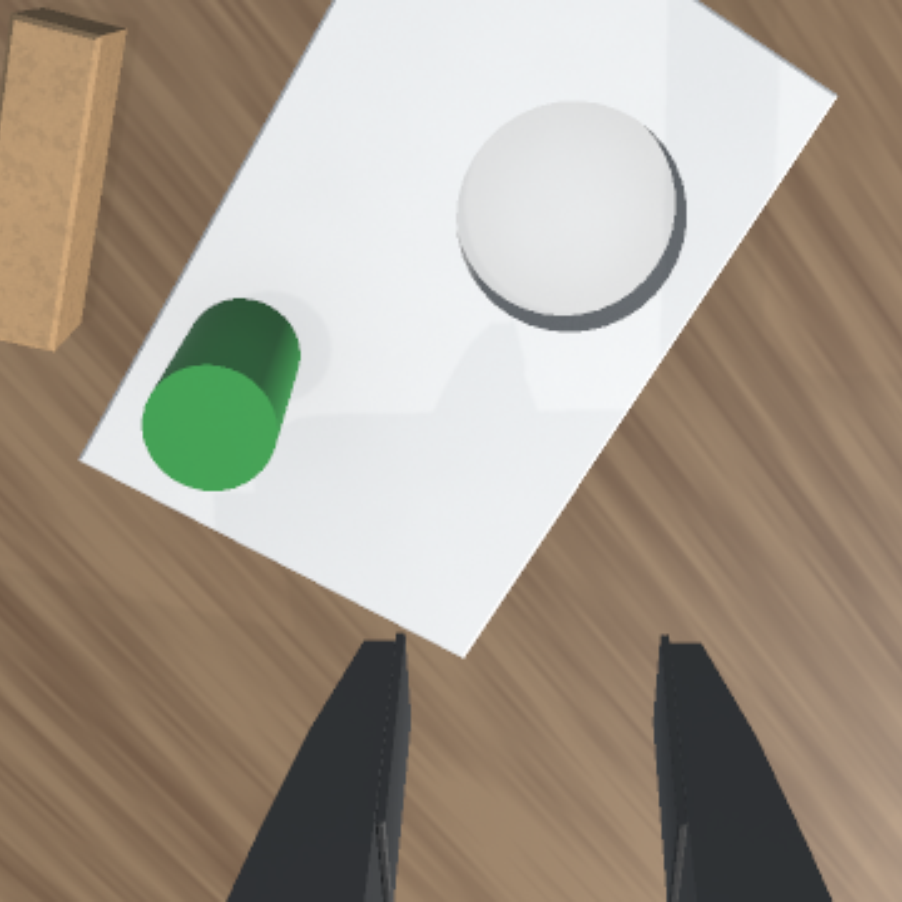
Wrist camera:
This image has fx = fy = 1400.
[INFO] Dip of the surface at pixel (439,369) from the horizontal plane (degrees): 0
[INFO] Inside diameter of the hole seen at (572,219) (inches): 1.5
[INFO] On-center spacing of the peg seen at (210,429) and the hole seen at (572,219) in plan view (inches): 2.3
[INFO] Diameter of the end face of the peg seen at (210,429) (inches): 0.7
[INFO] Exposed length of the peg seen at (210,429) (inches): 1.5
